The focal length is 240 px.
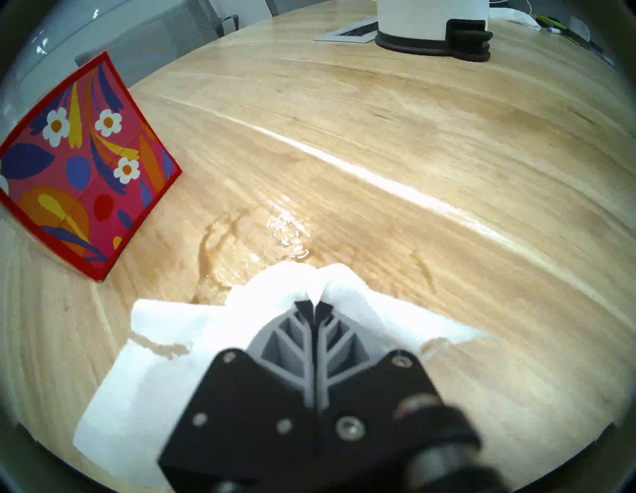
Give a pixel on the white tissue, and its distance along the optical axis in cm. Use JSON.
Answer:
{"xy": [165, 330], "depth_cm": 13.1}

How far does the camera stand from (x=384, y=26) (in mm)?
308

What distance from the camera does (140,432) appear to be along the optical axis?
102 mm

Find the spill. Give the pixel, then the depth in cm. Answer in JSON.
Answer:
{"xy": [210, 241], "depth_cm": 15.9}

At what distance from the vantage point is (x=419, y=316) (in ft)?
0.367

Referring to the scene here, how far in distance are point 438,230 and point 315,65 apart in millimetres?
311

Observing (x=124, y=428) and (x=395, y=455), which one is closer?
(x=395, y=455)

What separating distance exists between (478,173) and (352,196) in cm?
8.8

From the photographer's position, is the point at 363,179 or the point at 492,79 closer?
the point at 363,179

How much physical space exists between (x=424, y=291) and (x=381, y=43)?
15.30 inches

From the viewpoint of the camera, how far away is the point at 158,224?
7.08 inches

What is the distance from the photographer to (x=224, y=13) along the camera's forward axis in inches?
68.34

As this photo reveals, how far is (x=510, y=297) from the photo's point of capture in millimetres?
105

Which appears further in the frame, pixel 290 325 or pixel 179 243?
pixel 179 243

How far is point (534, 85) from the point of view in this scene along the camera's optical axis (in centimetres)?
21.6

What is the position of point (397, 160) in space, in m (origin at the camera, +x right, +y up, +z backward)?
(0.059, 0.062, -0.172)

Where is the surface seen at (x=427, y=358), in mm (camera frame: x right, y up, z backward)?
(48, -49, -99)

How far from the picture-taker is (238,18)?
167.4cm

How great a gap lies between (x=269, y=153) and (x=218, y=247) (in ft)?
0.318
